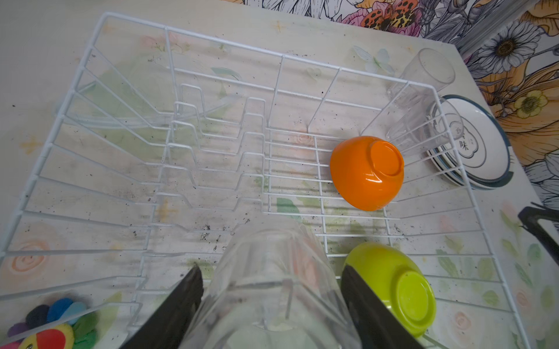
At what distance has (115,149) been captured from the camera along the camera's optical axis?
0.900 ft

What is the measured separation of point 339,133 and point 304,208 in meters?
0.162

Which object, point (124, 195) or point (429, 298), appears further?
point (124, 195)

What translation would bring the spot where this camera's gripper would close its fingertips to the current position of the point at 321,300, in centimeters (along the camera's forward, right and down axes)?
(-2.2, 1.9, -0.5)

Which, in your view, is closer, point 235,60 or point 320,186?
point 320,186

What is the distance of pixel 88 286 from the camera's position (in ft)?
0.717

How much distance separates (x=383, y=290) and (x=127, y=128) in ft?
1.273

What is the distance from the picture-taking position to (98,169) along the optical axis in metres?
0.261

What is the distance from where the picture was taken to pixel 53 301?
208 millimetres

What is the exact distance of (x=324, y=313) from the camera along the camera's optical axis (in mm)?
69

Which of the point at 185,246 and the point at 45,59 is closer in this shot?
the point at 185,246

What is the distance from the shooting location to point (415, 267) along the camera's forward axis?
23.8 centimetres

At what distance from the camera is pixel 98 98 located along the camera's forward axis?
293mm

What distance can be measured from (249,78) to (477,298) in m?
0.532

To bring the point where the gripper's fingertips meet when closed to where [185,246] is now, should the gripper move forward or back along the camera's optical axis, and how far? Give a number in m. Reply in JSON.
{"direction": "forward", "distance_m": 0.160}

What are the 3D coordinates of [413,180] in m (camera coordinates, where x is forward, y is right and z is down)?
(0.381, 0.276, 0.023)

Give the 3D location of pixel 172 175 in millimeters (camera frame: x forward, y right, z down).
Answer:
(280, -143, 10)

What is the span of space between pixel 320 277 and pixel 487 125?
582mm

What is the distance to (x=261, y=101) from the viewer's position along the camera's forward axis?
36.3 cm

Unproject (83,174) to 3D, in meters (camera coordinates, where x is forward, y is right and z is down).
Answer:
(0.255, -0.246, 0.008)

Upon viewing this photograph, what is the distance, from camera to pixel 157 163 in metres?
0.277

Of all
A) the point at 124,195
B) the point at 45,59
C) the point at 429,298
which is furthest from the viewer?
the point at 45,59

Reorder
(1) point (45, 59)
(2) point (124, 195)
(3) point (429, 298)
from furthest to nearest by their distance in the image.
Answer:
(1) point (45, 59), (2) point (124, 195), (3) point (429, 298)

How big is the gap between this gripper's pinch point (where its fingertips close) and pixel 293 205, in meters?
0.216

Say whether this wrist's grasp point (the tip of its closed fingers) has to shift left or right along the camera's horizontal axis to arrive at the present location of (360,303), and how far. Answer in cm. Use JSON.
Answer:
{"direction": "right", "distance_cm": 3.2}

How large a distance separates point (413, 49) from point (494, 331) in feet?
1.967

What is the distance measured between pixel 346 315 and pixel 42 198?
13.65 inches
